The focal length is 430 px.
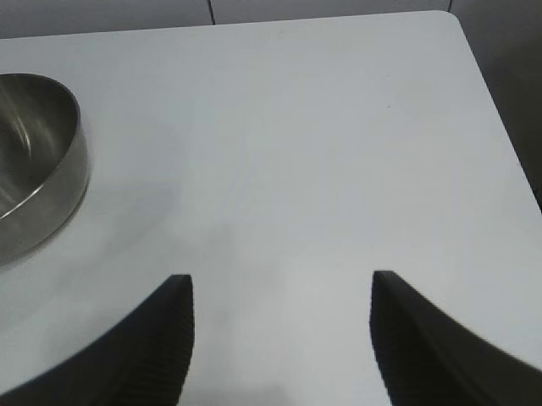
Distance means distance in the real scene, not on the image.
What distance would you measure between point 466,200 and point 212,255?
0.220 meters

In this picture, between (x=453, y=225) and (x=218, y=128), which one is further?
(x=218, y=128)

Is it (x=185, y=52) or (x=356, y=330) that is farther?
(x=185, y=52)

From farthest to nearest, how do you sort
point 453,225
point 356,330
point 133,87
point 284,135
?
1. point 133,87
2. point 284,135
3. point 453,225
4. point 356,330

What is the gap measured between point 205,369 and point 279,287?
7.8 cm

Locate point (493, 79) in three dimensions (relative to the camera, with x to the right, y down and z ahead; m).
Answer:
(0.337, -0.176, 0.674)

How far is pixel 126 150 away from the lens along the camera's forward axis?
0.436m

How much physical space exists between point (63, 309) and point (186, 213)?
119 mm

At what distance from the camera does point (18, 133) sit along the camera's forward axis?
1.412 feet

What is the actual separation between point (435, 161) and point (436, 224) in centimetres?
7.2

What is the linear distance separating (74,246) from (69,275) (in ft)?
0.090

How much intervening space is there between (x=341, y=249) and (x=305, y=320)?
0.067 metres

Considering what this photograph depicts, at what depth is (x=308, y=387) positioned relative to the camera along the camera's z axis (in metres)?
0.286

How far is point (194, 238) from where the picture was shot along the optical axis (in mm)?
366

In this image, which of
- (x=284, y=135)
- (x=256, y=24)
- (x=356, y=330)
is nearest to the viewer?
(x=356, y=330)

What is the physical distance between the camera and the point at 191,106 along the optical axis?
47.4 centimetres

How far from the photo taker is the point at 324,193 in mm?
388

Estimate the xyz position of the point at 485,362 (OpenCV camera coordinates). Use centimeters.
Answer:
(3.6, 2.9, 7.5)

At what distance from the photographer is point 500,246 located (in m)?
0.343

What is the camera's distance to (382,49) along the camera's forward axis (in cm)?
52.5

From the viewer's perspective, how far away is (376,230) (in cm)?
35.9

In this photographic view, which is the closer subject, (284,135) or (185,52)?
(284,135)

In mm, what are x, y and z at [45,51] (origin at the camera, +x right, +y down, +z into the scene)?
(-292, -182, 560)
